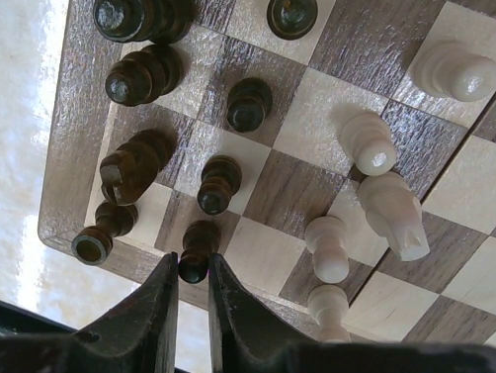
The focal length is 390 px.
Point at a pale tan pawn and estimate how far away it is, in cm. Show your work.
Position in the image: (449, 71)
Edges: (444, 97), (469, 49)
Apparent size = sqrt((469 - 444)^2 + (97 - 49)^2) = 54 px
True size: about 1.5 cm
Depth = focal length * true size / apparent size = 390 * 1.5 / 54 = 10.8 cm
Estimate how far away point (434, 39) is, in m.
0.118
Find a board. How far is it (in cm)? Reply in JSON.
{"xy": [380, 15], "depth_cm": 11.8}
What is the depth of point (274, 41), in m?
0.127
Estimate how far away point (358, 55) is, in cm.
12.5
